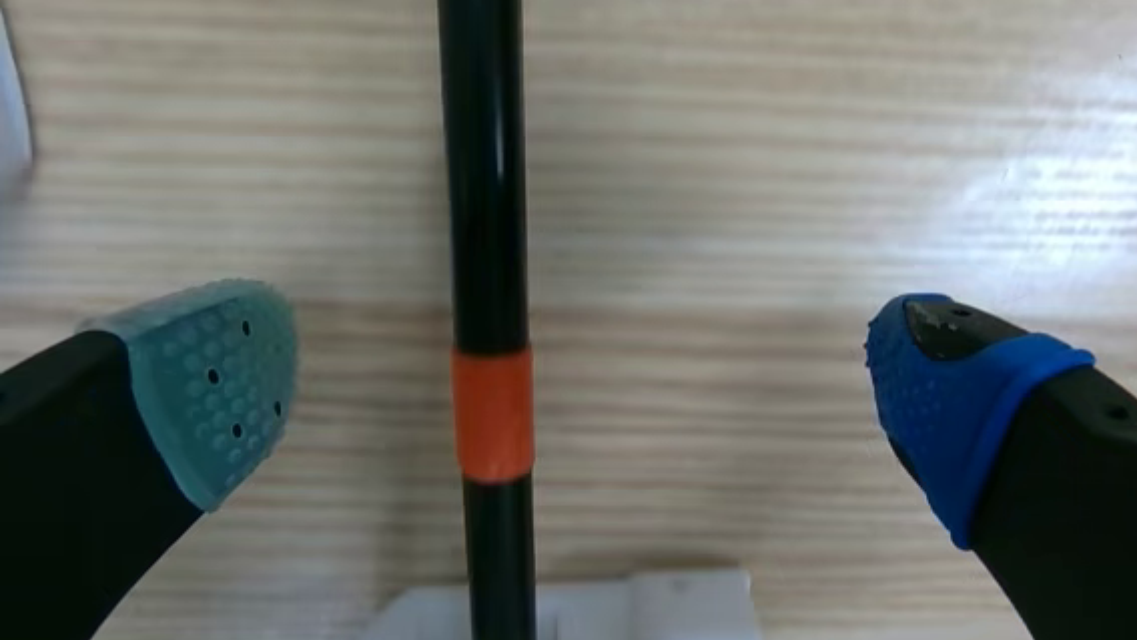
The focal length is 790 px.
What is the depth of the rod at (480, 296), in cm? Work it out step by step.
Actual size: about 1.1 cm
Edge pixels: (453, 297), (525, 295)
Size in the image = sqrt((525 - 453)^2 + (297 - 295)^2) = 72 px
Depth = focal length * actual size / size in the image = 790 * 1.1 / 72 = 12.1 cm
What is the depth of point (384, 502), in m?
0.162
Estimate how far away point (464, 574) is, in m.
0.172
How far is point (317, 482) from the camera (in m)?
0.158
